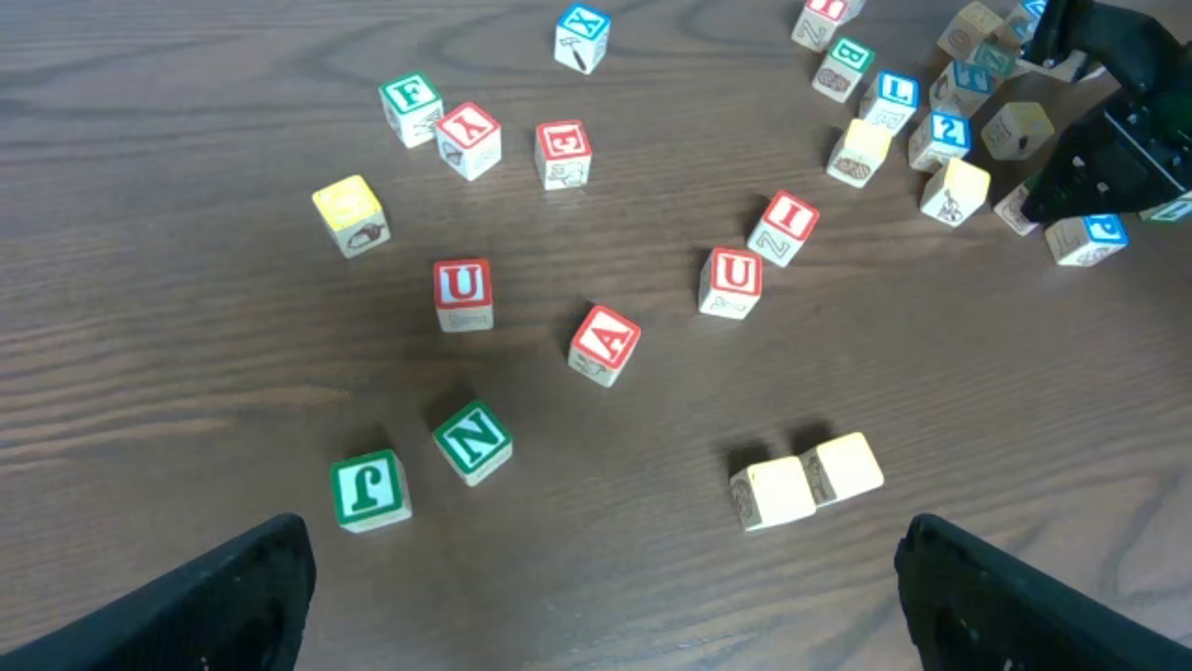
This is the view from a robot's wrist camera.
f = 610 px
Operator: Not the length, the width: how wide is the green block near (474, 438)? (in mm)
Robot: 31 millimeters
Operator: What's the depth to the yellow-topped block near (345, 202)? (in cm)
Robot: 35 centimeters
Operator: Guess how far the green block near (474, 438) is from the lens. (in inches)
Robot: 12 inches
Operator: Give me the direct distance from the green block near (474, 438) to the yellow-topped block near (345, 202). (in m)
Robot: 0.16 meters
